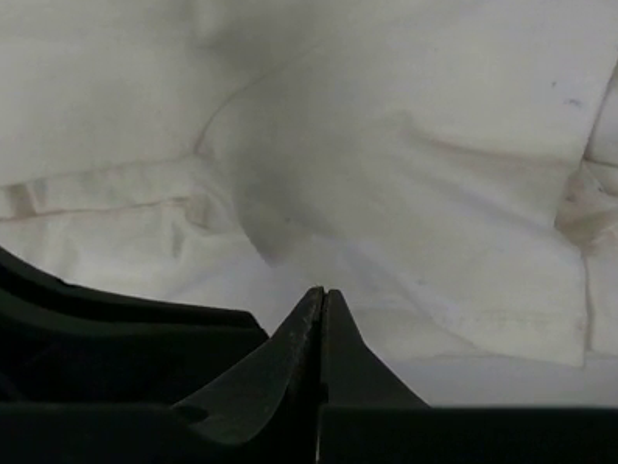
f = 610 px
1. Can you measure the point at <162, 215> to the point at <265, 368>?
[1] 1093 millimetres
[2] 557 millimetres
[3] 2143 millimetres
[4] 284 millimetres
[4] 284 millimetres
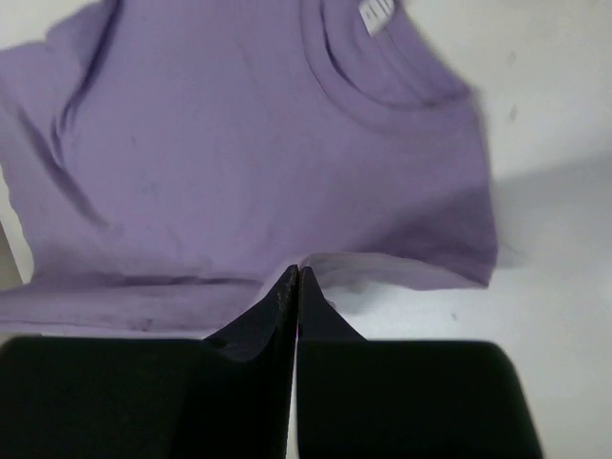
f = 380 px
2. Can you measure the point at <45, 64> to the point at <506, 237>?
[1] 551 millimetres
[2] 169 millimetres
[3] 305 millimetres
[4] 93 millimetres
[1] 551 millimetres
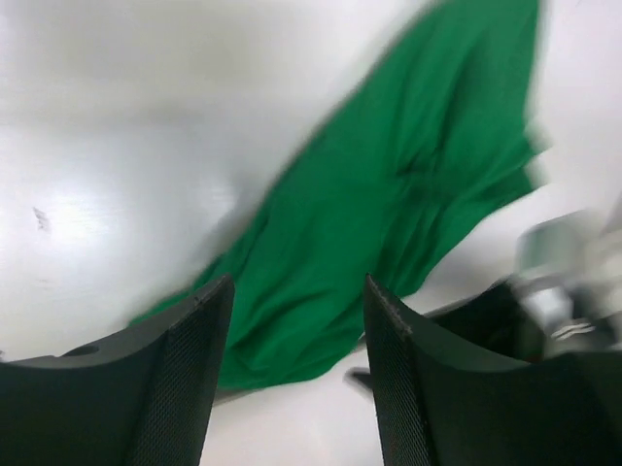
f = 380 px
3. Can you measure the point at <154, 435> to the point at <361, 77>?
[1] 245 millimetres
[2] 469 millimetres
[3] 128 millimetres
[1] 245 millimetres
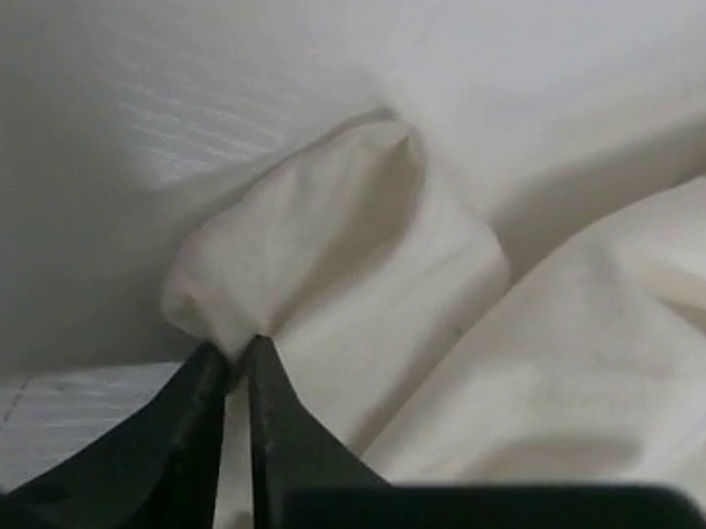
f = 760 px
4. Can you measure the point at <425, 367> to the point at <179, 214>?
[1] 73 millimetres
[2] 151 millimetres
[1] 73 millimetres
